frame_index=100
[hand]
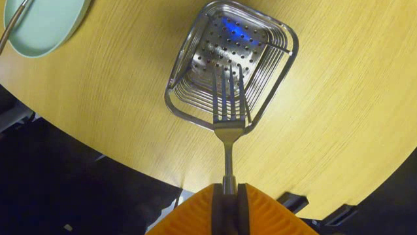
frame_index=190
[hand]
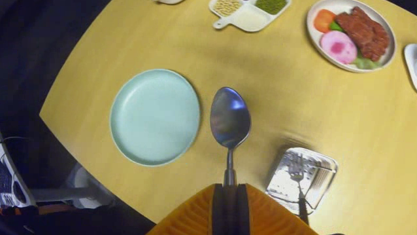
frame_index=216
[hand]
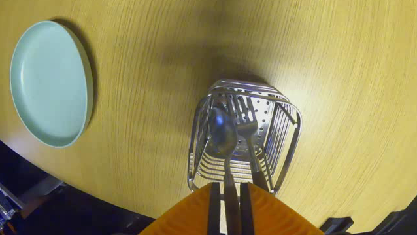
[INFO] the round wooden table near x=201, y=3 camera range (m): 0.208
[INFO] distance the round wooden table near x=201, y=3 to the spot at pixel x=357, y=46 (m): 0.190
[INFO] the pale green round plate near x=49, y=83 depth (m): 0.273
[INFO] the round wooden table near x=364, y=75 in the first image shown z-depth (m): 0.222
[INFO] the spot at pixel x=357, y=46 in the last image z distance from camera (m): 0.192
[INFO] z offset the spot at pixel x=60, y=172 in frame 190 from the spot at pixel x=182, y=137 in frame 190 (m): 0.955
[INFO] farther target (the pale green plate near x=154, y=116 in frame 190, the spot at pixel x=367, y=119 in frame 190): pale green plate near x=154, y=116 in frame 190
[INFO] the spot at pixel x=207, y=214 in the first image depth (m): 0.104
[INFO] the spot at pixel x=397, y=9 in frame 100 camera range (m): 0.167
